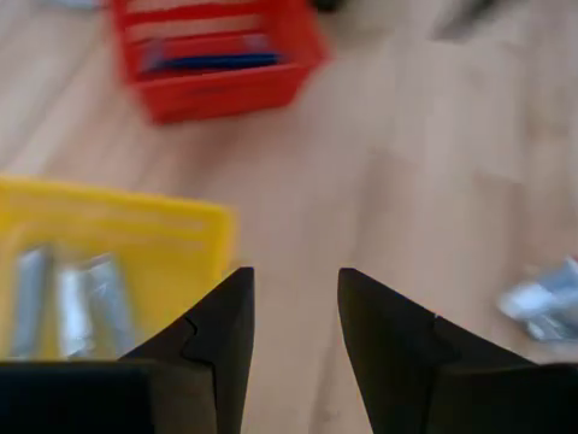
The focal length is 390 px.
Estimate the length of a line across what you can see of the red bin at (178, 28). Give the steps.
Real span ~ 14.2 cm
Opposite edges: (121, 61), (322, 61)
Apparent span = 322 - 121 = 201 px
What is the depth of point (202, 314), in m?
0.08
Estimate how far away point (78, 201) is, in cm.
22.1
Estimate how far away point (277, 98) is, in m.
0.32
